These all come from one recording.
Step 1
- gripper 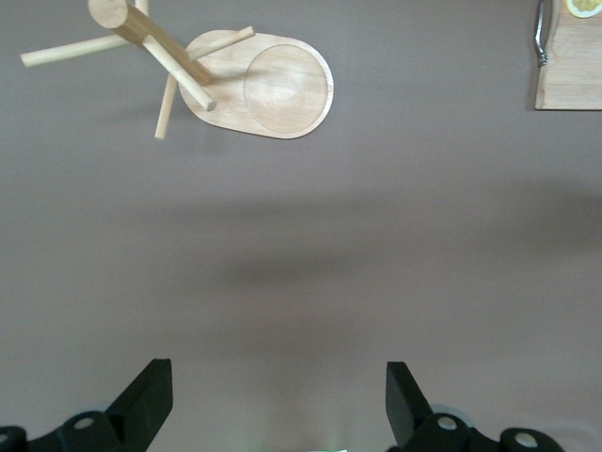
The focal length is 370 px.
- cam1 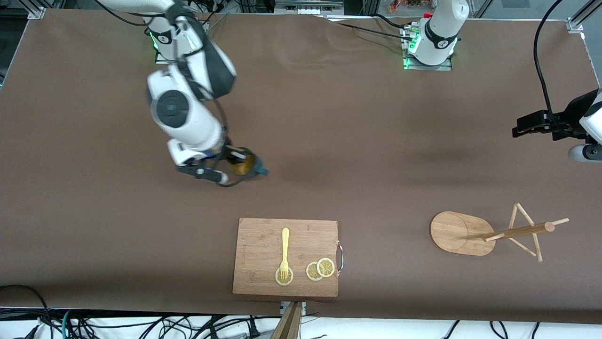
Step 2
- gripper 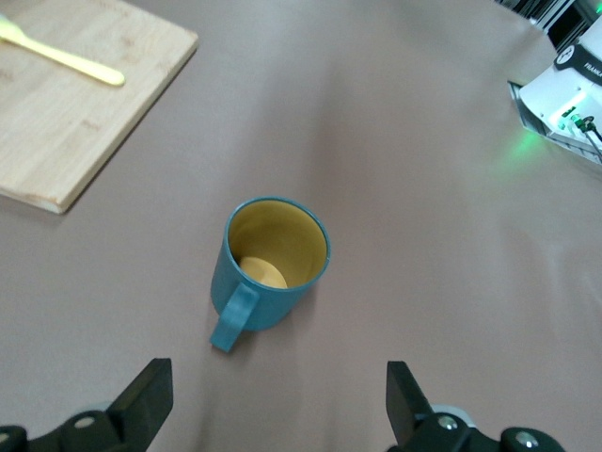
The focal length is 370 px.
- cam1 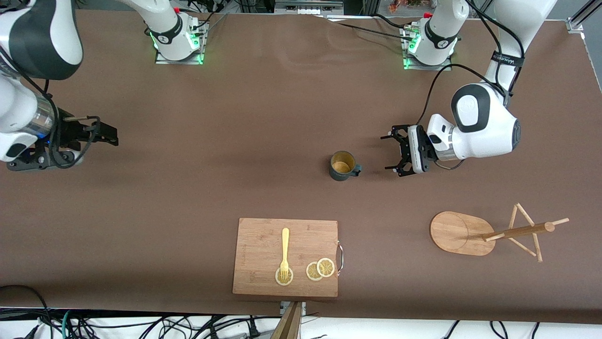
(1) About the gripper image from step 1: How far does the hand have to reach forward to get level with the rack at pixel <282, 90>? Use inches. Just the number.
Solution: 14.6
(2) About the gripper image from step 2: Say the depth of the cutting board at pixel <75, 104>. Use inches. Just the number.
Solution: 14.7
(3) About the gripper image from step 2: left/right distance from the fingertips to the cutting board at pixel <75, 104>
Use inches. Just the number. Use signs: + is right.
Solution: -8.9
